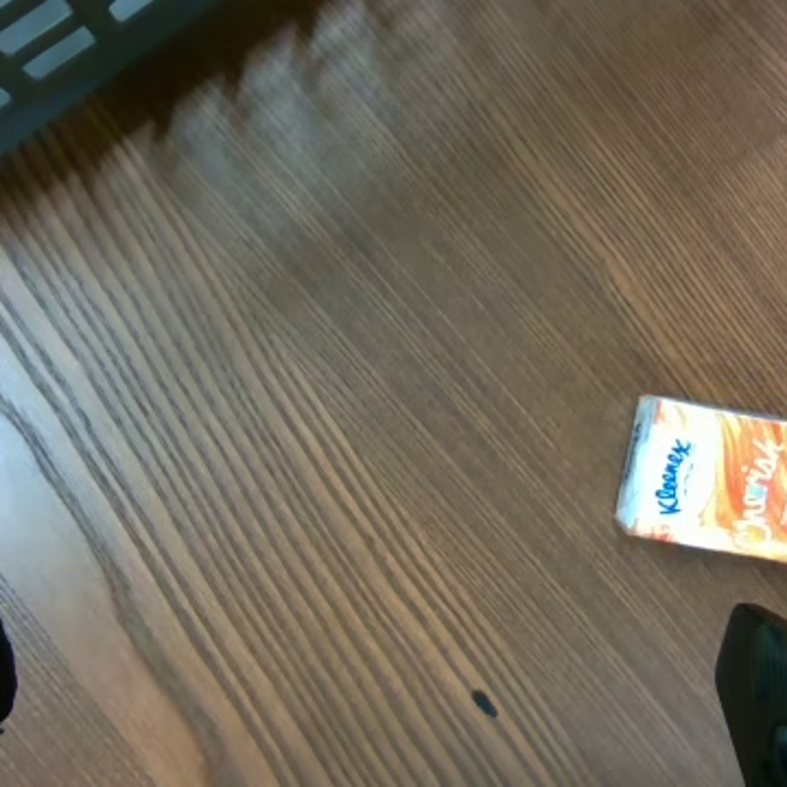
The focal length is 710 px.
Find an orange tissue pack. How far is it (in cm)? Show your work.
Position in the image: (737, 473)
Edge pixels: (721, 549), (746, 414)
Size in pixels = √((746 − 721)² + (549 − 414)²) = 137 px
Physical size ≈ 5.0 cm
Depth = focal length × physical size ÷ size in pixels = 710 × 5.0 ÷ 137 = 25.9 cm
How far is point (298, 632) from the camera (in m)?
0.290
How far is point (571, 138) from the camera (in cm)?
28.9
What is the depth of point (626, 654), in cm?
28.5
